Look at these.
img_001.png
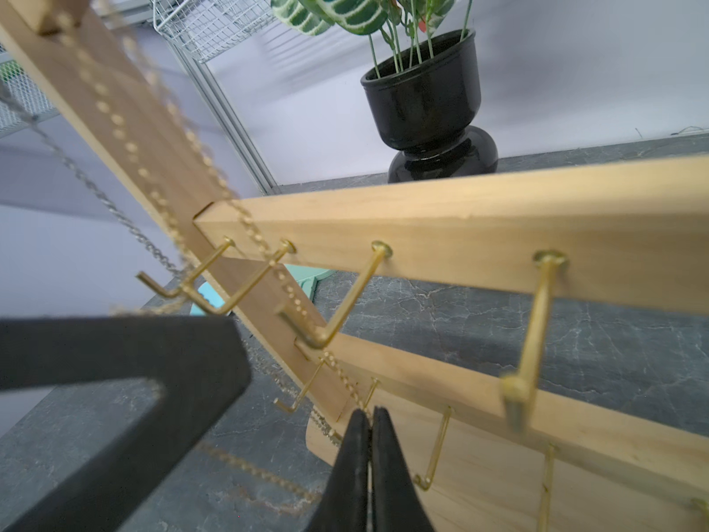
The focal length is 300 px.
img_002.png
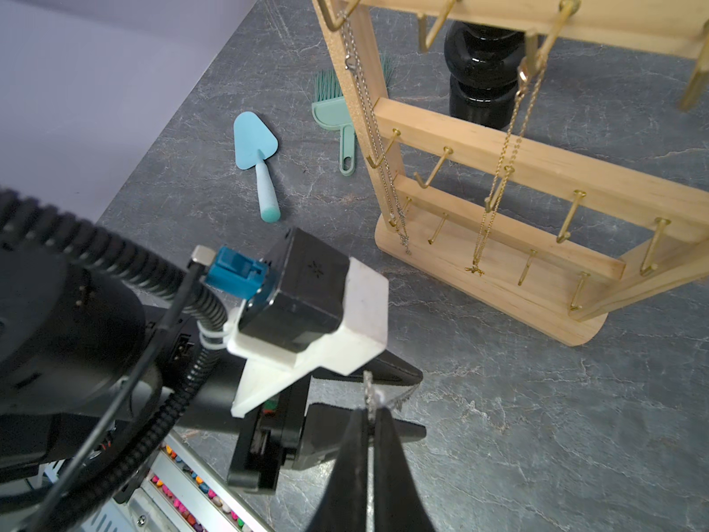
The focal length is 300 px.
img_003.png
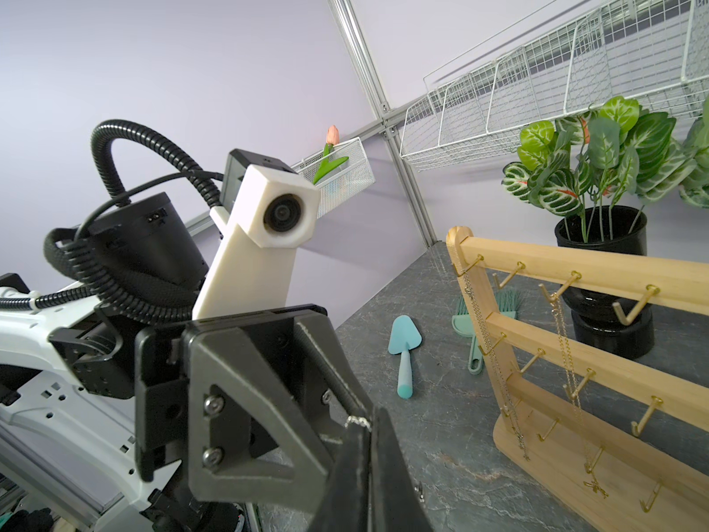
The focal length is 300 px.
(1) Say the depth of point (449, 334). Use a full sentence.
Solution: The range from the camera to point (449, 334) is 59.0 centimeters.
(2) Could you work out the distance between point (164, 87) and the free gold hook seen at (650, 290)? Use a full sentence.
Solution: The estimated distance from the free gold hook seen at (650, 290) to point (164, 87) is 78.0 centimeters.
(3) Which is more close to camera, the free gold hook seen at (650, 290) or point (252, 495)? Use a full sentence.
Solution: Comparing the free gold hook seen at (650, 290) with point (252, 495), the nearer to the camera is point (252, 495).
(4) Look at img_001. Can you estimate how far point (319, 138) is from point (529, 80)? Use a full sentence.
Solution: The real-world distance between point (529, 80) and point (319, 138) is approximately 38.1 centimeters.
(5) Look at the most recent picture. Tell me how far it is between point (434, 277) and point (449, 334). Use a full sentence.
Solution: Point (434, 277) and point (449, 334) sit about 21.9 centimeters from each other.
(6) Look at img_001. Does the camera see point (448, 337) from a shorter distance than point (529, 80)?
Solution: Yes
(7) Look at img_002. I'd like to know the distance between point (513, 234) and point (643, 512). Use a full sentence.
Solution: The Euclidean distance from point (513, 234) to point (643, 512) measures 24.0 centimeters.
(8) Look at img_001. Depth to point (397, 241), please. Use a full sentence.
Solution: The distance between the lens and point (397, 241) is 7.3 centimeters.
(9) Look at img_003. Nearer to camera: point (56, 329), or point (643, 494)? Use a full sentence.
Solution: Of the two, point (56, 329) and point (643, 494), the one nearest the camera is point (56, 329).
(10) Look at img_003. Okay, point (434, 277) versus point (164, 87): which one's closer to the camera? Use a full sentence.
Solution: Of point (434, 277) and point (164, 87), the shallower in depth is point (164, 87).
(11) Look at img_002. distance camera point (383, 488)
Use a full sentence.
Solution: The camera is separated from point (383, 488) by 6.7 centimeters.
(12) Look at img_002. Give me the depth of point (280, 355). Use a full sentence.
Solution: From where the picture was taken, point (280, 355) is about 12.2 centimeters away.
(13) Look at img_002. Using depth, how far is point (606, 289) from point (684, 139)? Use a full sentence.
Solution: Point (606, 289) and point (684, 139) sit about 24.6 centimeters from each other.
